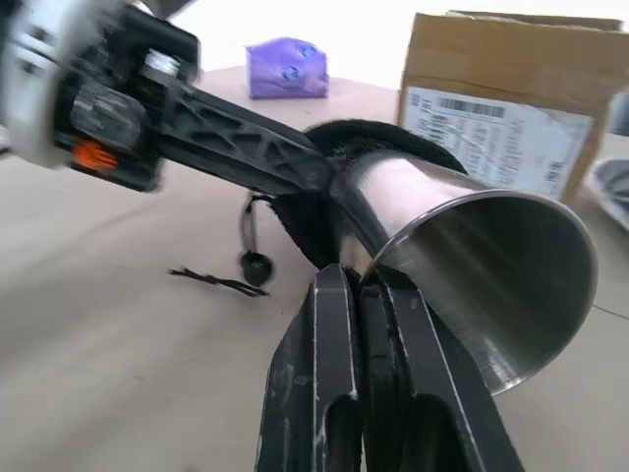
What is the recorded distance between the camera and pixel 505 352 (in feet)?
0.360

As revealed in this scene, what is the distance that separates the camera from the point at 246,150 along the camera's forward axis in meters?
0.136

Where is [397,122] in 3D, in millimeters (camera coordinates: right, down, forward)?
(66, -89, 302)

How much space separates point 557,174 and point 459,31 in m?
0.117

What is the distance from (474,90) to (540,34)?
0.155 feet

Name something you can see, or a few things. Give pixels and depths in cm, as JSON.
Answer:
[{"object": "cardboard box", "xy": [510, 88], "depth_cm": 25.2}]

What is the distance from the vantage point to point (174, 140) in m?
0.131

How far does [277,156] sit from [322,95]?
0.433 metres

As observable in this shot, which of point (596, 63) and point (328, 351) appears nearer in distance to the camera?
point (328, 351)

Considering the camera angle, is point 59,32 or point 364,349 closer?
point 364,349

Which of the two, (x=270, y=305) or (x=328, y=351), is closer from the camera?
(x=328, y=351)

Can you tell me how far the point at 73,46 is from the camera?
116 millimetres

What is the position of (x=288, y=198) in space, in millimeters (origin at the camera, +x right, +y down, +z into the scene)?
(-9, -14, 145)

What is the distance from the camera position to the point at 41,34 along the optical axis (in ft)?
0.362

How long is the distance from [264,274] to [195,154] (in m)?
0.092

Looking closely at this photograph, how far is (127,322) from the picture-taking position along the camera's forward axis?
19.7 centimetres

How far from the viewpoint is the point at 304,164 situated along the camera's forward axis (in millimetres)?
137

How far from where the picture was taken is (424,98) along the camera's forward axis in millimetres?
284
